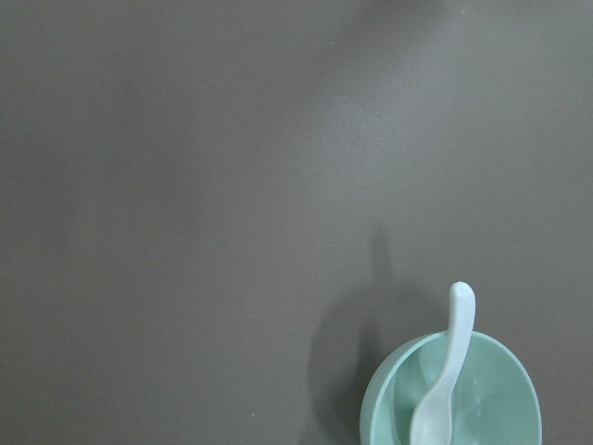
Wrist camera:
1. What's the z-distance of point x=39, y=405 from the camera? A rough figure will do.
Roughly 0.26 m.
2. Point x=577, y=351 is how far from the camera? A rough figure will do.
Roughly 0.39 m.
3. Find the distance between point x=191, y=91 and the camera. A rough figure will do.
Roughly 0.32 m.
